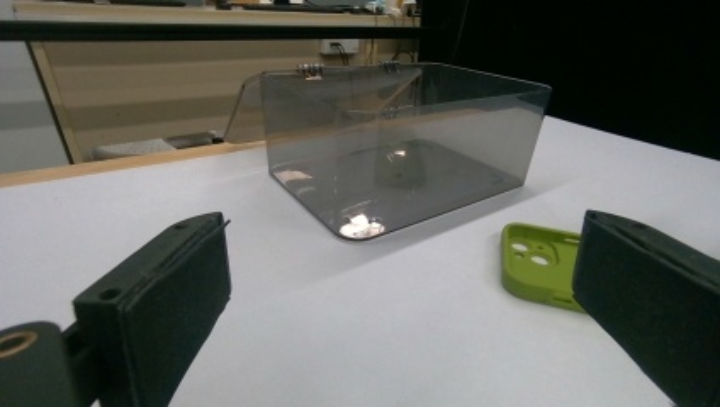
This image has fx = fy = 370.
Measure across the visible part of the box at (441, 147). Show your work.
Actual size ≈ 25.6 cm
Endpoints: (268, 157), (536, 143)
Size in the image = √((536 − 268)² + (157 − 143)²) = 268 px
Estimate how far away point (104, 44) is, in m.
1.131
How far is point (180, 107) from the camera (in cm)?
134.3
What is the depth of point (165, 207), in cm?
30.8
